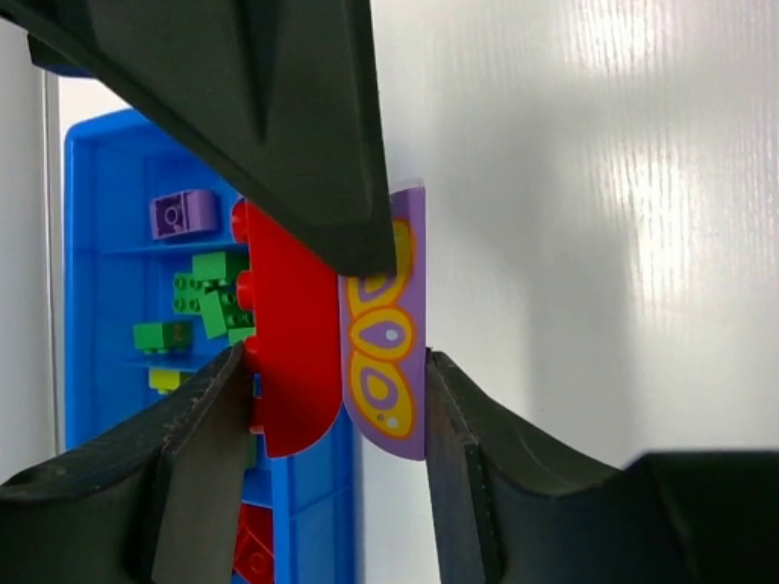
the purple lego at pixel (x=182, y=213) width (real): 31 millimeters
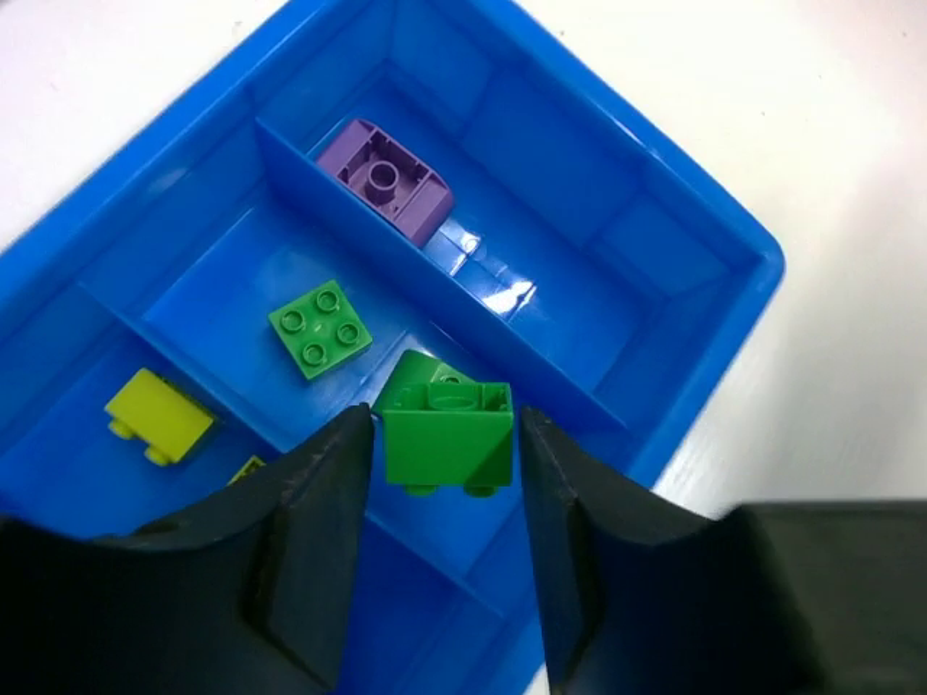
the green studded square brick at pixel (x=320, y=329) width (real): 31 millimeters
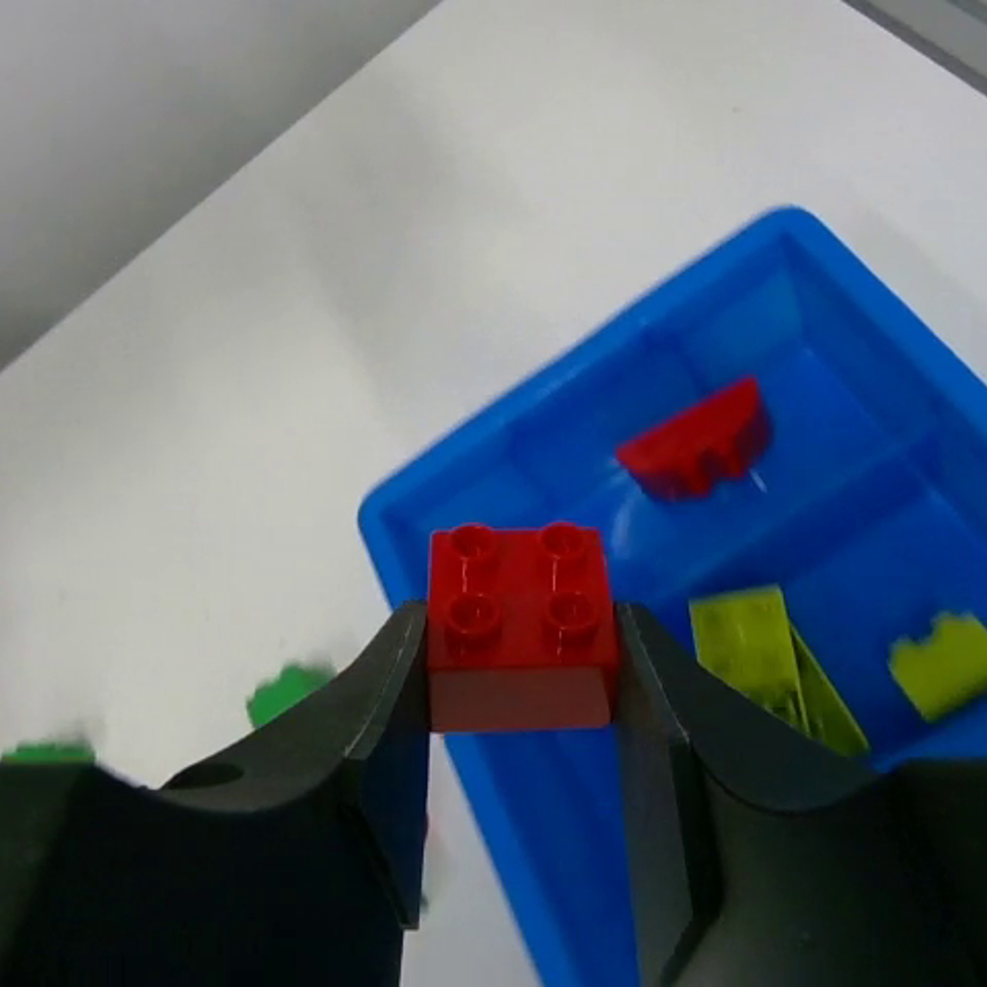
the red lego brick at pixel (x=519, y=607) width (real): 30 millimeters
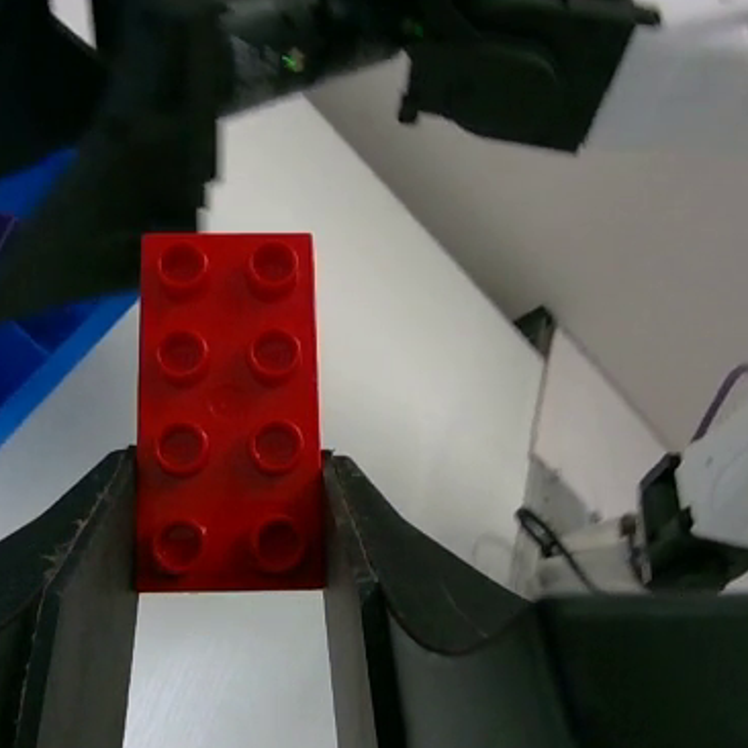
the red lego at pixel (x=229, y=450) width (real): 31 millimeters
